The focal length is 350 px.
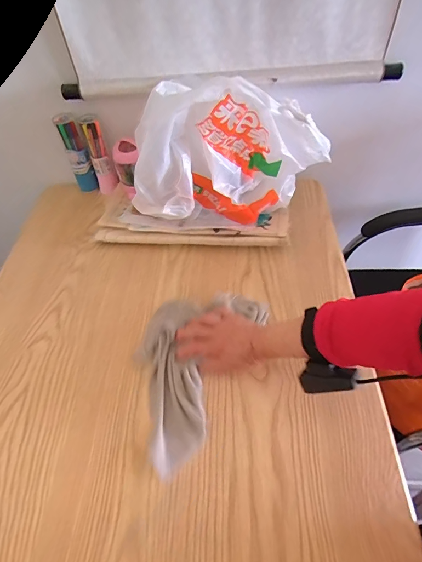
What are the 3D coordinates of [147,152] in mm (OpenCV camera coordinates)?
(-110, -224, 601)

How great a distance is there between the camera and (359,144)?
84.2 centimetres

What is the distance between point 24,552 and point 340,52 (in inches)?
37.29

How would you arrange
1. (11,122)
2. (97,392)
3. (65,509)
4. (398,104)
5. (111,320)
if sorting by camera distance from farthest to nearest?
(11,122) → (398,104) → (111,320) → (97,392) → (65,509)

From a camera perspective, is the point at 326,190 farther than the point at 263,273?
Yes

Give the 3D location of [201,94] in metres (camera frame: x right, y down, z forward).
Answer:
(-0.014, -0.287, 0.532)

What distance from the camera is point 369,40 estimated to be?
64.5cm

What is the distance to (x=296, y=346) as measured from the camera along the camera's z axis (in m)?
0.464

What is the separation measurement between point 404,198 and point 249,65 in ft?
1.784

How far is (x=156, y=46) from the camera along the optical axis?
2.079 ft

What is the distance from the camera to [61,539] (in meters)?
0.419

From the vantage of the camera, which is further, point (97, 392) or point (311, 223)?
point (311, 223)

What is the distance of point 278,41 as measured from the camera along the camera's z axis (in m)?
0.638

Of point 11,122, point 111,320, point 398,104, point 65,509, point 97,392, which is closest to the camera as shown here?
point 65,509

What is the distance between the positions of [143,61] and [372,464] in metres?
0.762

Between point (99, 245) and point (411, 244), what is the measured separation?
766 millimetres

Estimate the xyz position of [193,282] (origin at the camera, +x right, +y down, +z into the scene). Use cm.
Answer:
(-3.3, 0.4, 65.4)

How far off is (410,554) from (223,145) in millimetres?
621

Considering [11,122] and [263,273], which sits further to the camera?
[11,122]

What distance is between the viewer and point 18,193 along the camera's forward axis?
40.50 inches

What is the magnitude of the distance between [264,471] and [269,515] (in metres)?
0.048

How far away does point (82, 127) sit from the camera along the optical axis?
73.3 centimetres

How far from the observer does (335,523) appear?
1.346 ft
